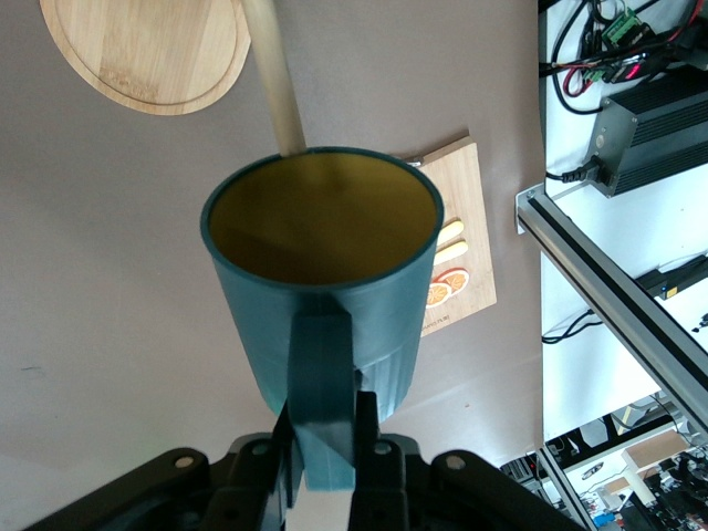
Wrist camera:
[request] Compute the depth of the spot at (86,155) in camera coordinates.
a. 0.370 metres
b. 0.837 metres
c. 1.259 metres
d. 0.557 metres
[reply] a.
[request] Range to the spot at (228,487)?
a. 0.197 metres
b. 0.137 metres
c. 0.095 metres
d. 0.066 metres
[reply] c.
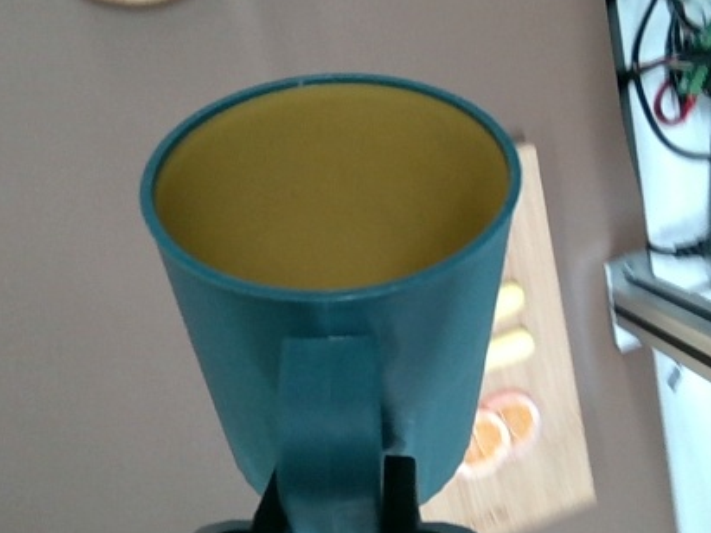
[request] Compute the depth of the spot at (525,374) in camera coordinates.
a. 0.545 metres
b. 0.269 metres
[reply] a.
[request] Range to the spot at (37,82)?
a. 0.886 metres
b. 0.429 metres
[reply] b.
